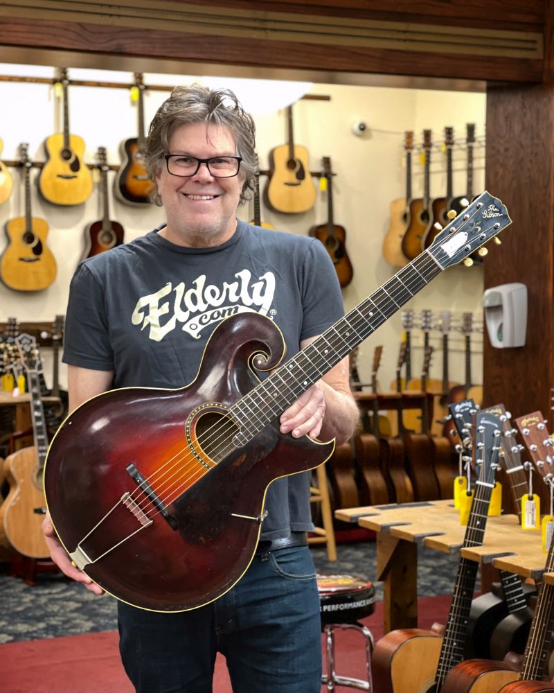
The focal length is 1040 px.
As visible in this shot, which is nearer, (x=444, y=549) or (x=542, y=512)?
(x=444, y=549)

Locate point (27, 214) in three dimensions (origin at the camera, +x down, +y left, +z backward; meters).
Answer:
(-0.83, 1.58, -6.55)

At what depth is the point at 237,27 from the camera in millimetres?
3508

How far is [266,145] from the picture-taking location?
24.1ft

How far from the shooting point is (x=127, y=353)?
1.84 m

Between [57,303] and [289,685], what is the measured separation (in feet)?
17.4

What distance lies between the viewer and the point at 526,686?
105 inches

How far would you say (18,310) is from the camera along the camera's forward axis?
22.1 ft

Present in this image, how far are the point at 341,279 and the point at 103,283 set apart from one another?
555cm

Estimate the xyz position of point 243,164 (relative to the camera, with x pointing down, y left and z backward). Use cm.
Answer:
(-32, 6, -183)

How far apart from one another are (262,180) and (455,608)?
482 cm

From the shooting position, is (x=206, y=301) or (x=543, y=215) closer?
(x=206, y=301)

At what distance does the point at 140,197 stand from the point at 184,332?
17.0 ft

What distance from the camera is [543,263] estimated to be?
399 centimetres

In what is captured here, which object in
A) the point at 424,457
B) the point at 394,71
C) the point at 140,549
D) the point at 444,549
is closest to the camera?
the point at 140,549

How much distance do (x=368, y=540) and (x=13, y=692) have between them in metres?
3.05

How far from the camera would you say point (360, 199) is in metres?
7.61

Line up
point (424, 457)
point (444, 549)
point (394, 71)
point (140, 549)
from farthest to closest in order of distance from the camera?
point (424, 457) → point (394, 71) → point (444, 549) → point (140, 549)

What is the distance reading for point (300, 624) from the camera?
6.05 ft

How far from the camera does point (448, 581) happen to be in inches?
218

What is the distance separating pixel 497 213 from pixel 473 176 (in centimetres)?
547

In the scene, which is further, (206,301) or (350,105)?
(350,105)

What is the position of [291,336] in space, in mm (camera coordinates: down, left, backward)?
(-18, -25, -1855)
